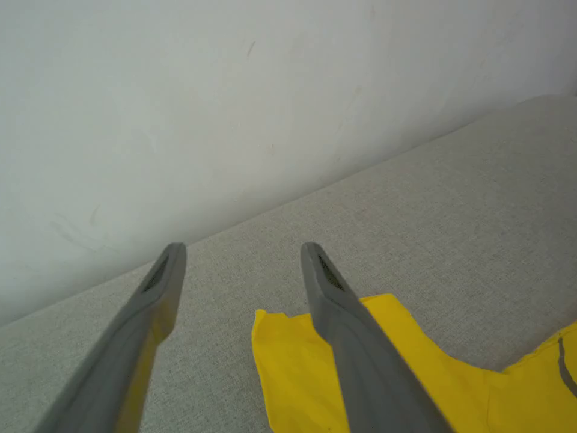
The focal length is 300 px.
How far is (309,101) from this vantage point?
331 millimetres

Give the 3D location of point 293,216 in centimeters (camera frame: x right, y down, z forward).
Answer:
(0.4, 0.1, 31.5)

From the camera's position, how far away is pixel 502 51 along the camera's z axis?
440 mm

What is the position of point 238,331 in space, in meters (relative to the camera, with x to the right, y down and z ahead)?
(-0.038, 0.086, 0.219)

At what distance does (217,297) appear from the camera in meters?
0.239

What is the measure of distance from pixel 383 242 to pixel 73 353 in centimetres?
27.3

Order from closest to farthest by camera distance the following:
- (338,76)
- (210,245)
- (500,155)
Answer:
1. (210,245)
2. (338,76)
3. (500,155)

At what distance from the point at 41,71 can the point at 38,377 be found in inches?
9.01

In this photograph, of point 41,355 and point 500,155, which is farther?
point 500,155

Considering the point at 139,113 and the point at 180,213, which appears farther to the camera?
the point at 180,213

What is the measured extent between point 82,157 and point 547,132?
1.839 feet

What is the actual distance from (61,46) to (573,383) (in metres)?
0.417

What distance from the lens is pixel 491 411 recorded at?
19.1 centimetres

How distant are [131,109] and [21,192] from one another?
0.128 metres

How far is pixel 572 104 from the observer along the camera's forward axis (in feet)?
1.577

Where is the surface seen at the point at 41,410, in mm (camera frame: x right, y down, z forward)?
(-169, 135, 180)

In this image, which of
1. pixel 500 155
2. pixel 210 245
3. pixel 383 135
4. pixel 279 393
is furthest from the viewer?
pixel 383 135

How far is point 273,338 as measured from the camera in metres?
0.216

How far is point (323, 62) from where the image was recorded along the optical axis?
30.7 centimetres

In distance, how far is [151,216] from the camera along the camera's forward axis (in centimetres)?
32.6

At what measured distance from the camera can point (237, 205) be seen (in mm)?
383

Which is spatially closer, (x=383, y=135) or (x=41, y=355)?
(x=41, y=355)

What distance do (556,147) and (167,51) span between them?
0.461m
